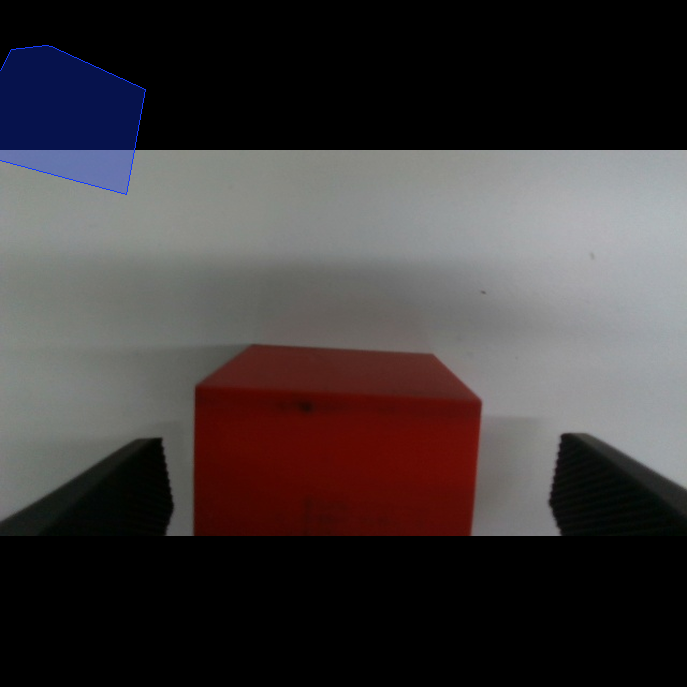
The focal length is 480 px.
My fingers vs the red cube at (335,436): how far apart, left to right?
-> left by 0.8 centimetres
